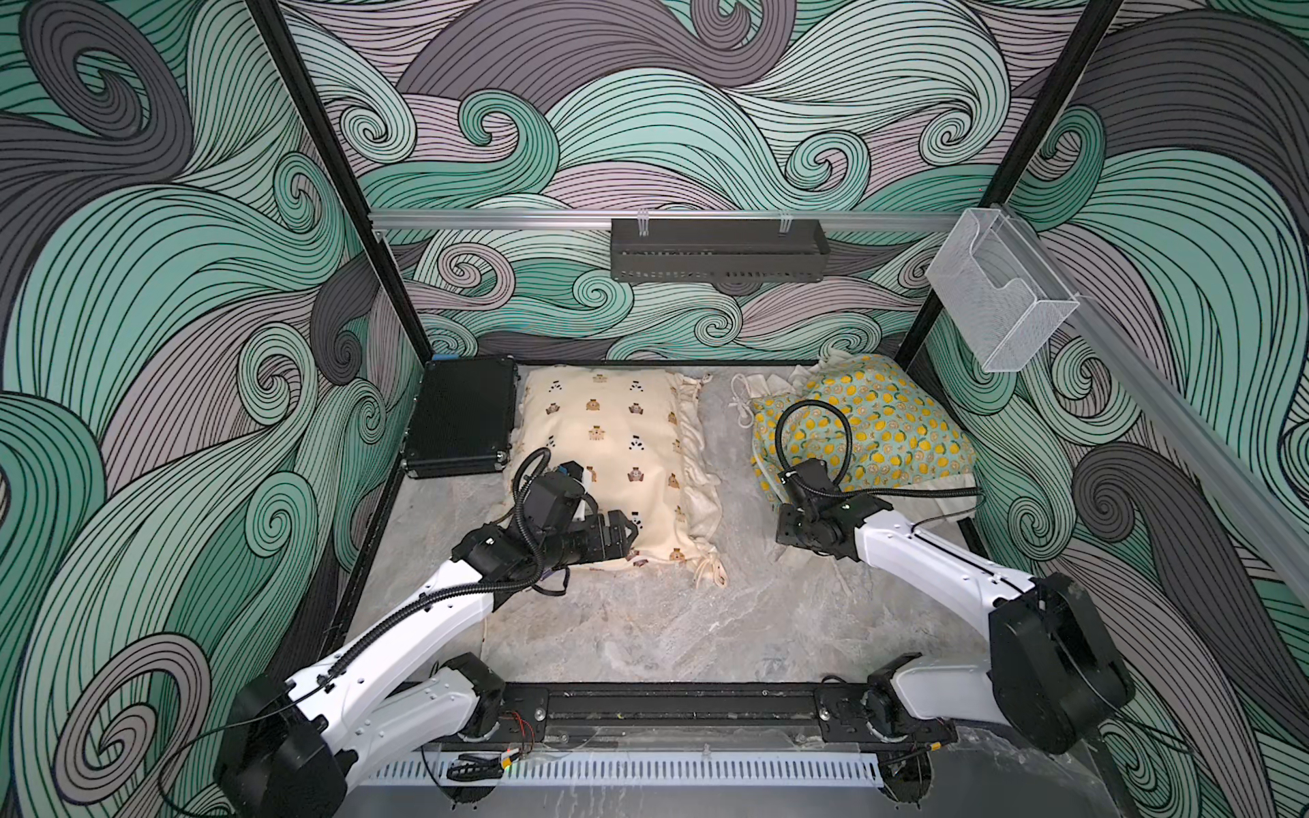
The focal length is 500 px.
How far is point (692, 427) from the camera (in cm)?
106.1
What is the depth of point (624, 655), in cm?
80.8
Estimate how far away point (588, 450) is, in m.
0.932
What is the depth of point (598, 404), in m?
0.984
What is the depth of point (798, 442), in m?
1.055
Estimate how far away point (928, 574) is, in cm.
52.2
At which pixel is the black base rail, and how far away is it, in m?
(789, 718), 0.757 m
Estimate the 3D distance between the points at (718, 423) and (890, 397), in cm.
35.8
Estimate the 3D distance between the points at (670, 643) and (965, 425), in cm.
75.9
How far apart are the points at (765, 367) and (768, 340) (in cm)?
6.6
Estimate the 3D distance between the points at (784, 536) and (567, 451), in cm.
41.5
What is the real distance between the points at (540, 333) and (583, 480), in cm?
59.1
